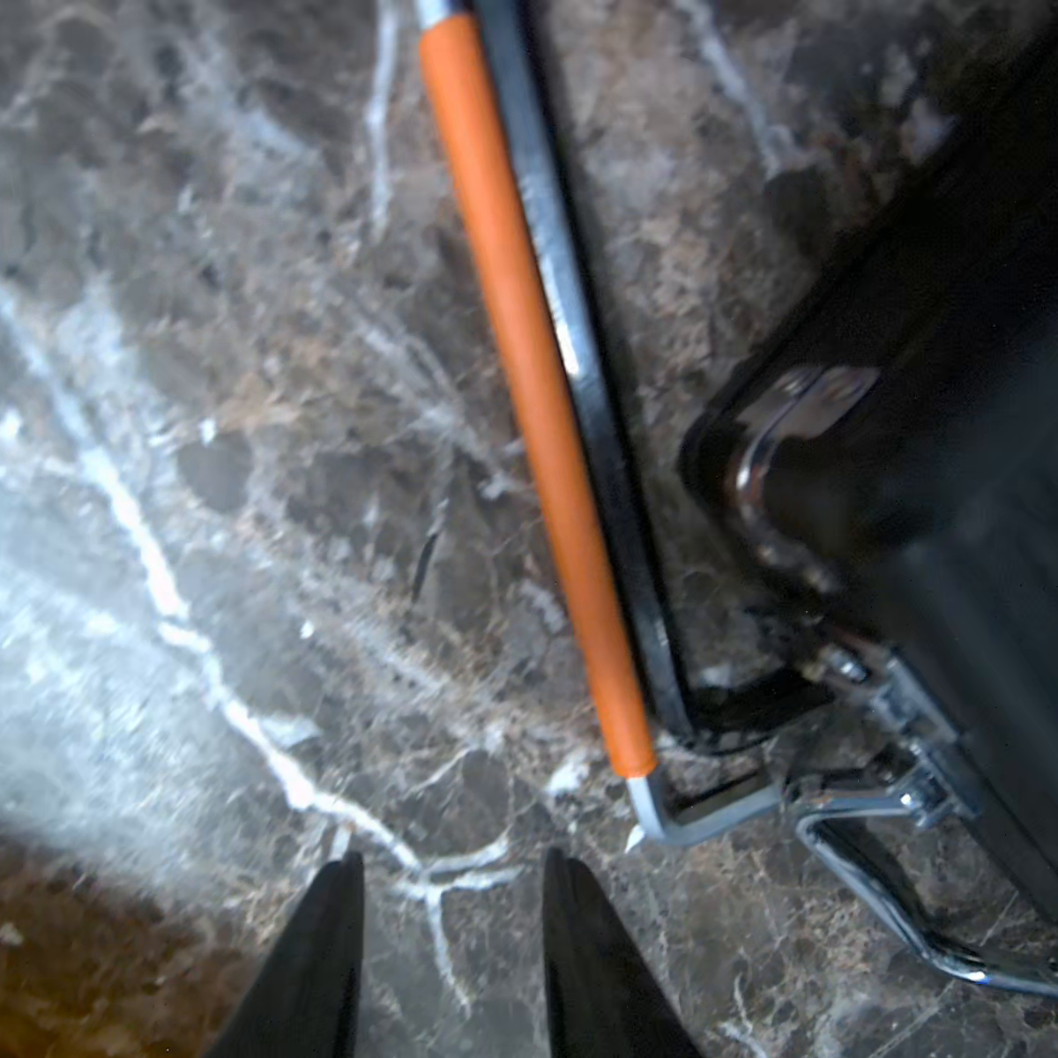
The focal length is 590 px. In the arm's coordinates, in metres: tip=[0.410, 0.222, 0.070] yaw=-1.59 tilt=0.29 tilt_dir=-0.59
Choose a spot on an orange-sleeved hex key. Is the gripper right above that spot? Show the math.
Orange-sleeved hex key: pixel (450, 46)
Where the gripper would land: (415, 706)
Error right in the picture ~ 0.005 m
Error up in the picture ~ 0.127 m
Picture right, in the arm's axes = (cos(yaw), sin(yaw)) = (cos(-1.59), sin(-1.59)) = (-0.019, -1.000)
Picture up, in the arm's axes = (-sin(yaw), cos(yaw)) = (1.000, -0.019)
Move = error right * picture right + error up * picture up = 0.005 * (-0.019, -1.000) + 0.127 * (1.000, -0.019) = (0.127, -0.007) m
Target = tip + move = (0.410, 0.222) + (0.127, -0.007) = (0.537, 0.215) m
Length of the move = sqrt(0.127**2 + (-0.007)**2) = 0.127 m
Lined up (within 0.02 m)? 0.127 >= 0.02, so no
